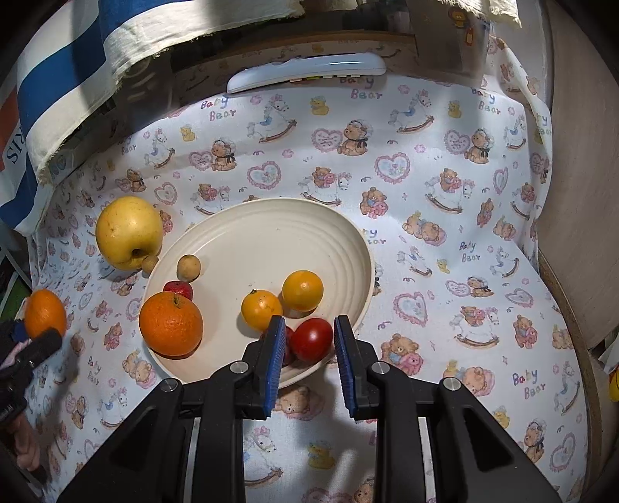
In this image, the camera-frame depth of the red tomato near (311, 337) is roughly 116 millimetres.
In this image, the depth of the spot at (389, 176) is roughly 221 millimetres.
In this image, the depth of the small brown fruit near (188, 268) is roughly 198 millimetres.
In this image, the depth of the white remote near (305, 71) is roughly 147 millimetres.
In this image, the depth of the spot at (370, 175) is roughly 224 millimetres.
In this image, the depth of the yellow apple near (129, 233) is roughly 190 millimetres.
